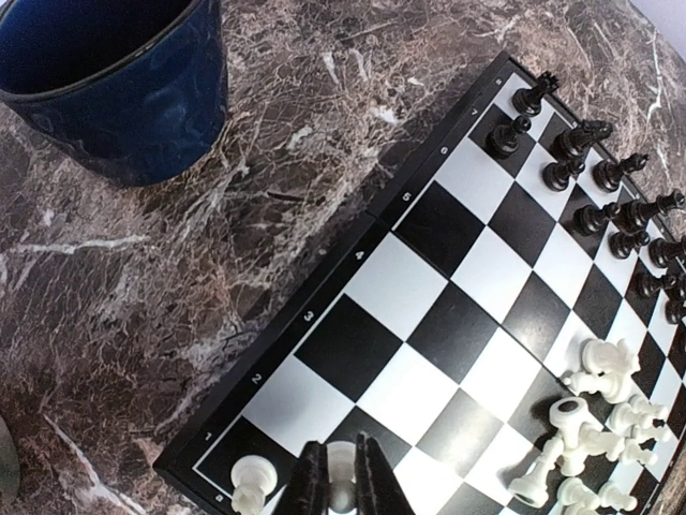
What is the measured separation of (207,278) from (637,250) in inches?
9.34

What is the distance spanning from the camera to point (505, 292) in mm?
152

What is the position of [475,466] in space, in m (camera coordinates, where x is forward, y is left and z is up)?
(0.137, -0.062, -0.091)

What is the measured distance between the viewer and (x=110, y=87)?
3.22 inches

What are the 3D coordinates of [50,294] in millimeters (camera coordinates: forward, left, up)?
(143, 138, -17)

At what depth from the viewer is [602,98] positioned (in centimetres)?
20.8

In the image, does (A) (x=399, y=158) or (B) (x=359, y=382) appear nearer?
(B) (x=359, y=382)

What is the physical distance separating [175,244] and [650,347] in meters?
0.27

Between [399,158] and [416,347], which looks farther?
[399,158]

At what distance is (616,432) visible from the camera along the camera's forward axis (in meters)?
0.15

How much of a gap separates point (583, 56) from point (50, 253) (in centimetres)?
38.0

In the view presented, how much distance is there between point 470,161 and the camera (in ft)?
0.53

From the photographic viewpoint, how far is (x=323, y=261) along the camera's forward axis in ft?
0.48

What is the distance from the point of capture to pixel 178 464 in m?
0.12

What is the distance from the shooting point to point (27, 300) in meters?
0.14

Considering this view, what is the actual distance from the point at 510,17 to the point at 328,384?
272mm
